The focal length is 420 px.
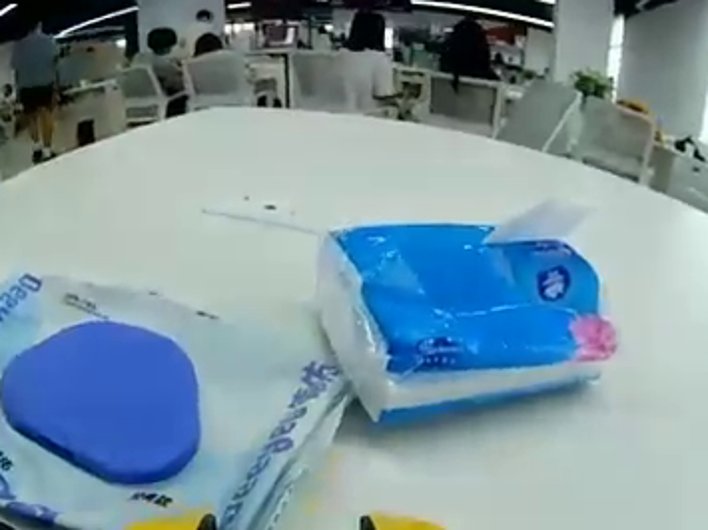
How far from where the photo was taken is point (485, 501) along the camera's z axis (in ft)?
0.475

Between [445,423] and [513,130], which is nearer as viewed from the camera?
[445,423]

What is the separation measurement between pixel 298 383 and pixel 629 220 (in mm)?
548

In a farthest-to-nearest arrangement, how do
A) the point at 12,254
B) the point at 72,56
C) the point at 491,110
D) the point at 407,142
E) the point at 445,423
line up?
the point at 72,56 → the point at 491,110 → the point at 407,142 → the point at 12,254 → the point at 445,423

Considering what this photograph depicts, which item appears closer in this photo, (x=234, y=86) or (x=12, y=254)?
(x=12, y=254)

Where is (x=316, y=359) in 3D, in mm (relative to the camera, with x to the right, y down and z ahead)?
(-18, 45, 197)

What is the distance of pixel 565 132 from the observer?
252.9 centimetres

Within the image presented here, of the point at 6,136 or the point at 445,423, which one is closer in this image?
the point at 445,423

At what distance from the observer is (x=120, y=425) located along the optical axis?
14.1 cm

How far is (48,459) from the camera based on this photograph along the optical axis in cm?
12.8

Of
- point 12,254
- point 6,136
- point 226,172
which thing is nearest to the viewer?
point 12,254

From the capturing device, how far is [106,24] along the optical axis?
4273 mm

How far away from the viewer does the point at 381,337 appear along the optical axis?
6.38 inches

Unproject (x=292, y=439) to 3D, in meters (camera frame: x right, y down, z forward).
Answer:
(-0.021, 0.063, 0.142)

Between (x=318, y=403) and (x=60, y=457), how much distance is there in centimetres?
11.3

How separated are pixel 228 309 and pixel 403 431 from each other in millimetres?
125

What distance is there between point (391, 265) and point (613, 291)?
24.7cm

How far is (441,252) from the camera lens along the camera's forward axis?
188 mm

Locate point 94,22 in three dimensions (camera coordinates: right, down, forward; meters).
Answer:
(-3.137, -3.413, 4.162)

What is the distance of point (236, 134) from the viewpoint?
0.681 meters

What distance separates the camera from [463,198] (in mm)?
455

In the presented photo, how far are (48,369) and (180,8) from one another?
6.052 metres

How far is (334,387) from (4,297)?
20.0cm
